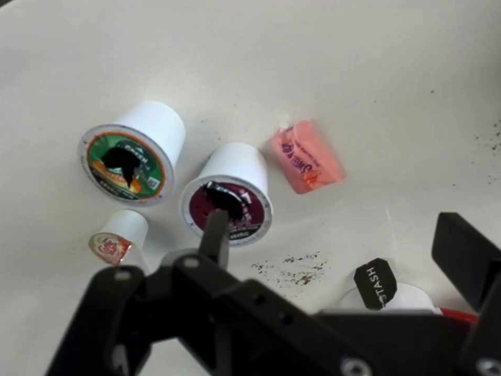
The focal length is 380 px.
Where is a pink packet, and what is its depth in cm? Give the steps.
Pixel: (308, 156)
Opposite edges: (282, 172), (329, 145)
Span in pixels = √((329 − 282)² + (172 − 145)²) = 54 px
True span ≈ 3.2 cm
Depth = focal length × true span ÷ span in pixels = 380 × 3.2 ÷ 54 = 22.5 cm
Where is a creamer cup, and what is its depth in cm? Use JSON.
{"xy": [128, 227], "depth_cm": 25.7}
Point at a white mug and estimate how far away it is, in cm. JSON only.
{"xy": [412, 299], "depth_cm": 27.6}
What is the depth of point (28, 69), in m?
0.218
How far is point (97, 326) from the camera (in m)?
0.089
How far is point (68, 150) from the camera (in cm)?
24.9
